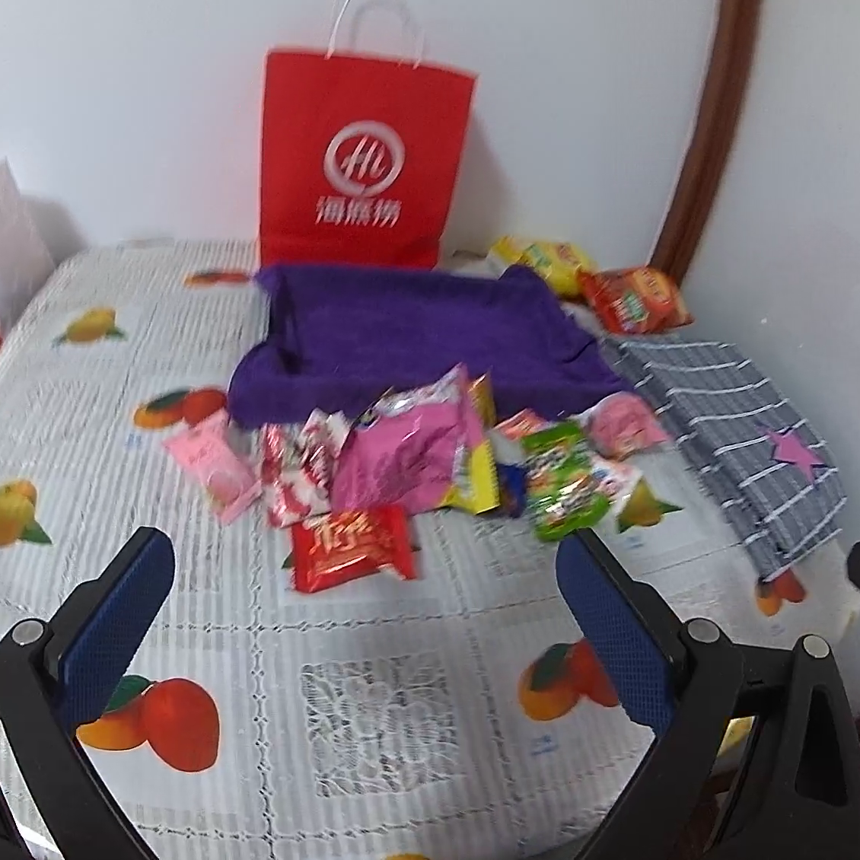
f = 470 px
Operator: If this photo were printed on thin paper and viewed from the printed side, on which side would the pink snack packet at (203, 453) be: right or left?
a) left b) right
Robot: a) left
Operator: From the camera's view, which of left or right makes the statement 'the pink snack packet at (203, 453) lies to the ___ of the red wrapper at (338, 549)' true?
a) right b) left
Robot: b) left
